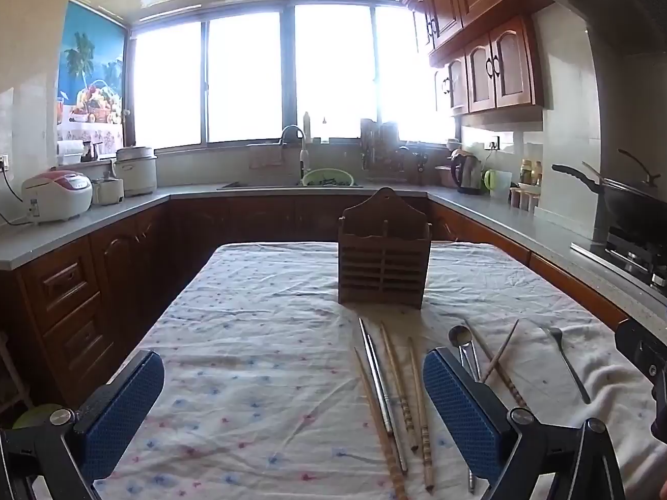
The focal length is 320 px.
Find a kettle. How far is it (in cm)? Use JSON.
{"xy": [467, 173], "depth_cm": 156.3}
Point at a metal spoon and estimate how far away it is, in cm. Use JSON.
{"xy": [460, 335], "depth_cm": 38.2}
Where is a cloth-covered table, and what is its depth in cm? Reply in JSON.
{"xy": [255, 435], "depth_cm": 26.2}
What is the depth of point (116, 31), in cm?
176.7
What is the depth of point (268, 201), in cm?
166.7
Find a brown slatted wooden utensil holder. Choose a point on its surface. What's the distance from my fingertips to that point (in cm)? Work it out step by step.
Where the fingertips would meet: at (290, 342), depth ≈ 13.1 cm
Brown slatted wooden utensil holder: at (384, 257), depth ≈ 48.1 cm
Ahead = object depth − fingertip depth = 48.1 − 13.1 = 35.0 cm
Right of the fingertips ≈ 14.7 cm
Down from the fingertips ≈ -3.9 cm
Straight-line distance = √(ahead² + right² + down²) = √(35.0² + 14.7² + (-3.9)²) = 38.2 cm
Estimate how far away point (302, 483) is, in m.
0.210
